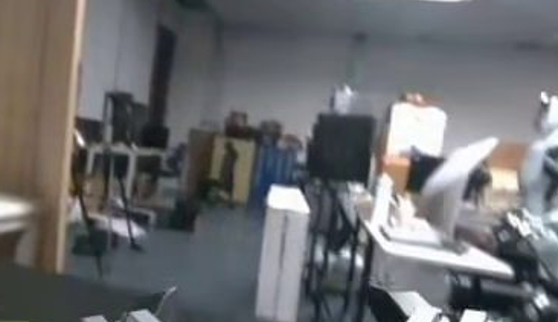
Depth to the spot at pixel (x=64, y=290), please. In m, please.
0.70 m
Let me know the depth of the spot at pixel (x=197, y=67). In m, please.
7.65 m
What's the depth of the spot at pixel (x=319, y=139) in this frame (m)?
2.51 m
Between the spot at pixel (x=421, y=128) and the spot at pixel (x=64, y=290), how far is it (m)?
7.45 m
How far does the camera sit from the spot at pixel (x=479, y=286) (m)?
2.32 m
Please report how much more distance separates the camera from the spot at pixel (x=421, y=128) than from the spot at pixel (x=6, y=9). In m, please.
6.03 m
